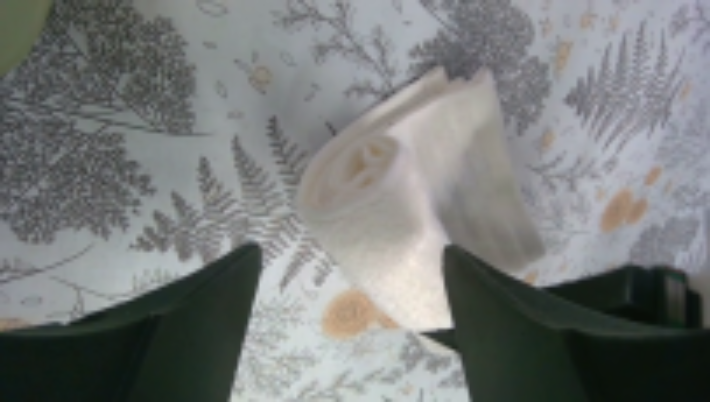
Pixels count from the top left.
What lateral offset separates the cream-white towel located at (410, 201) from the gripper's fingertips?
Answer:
right: 26 mm
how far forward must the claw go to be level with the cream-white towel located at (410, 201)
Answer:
19 mm
